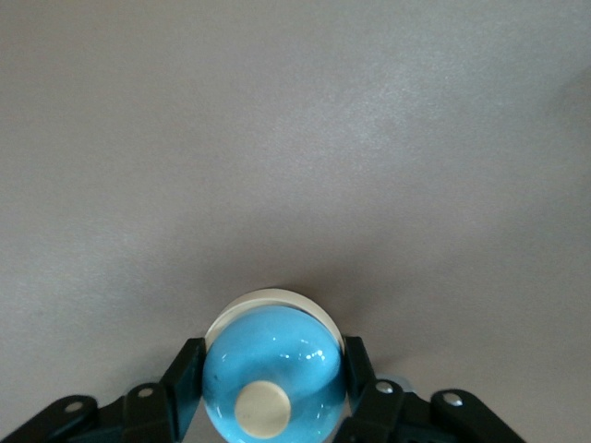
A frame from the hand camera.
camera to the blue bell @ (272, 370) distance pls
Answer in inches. Around 5.1 in.
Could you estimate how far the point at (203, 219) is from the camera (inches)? Depth: 6.4 in.
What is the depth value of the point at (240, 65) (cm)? Somewhere near 15.6 cm.
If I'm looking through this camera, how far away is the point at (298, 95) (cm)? Depth: 15.5 cm.
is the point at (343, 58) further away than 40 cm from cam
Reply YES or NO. NO
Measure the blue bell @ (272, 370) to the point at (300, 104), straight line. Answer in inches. About 4.3 in, straight-line.
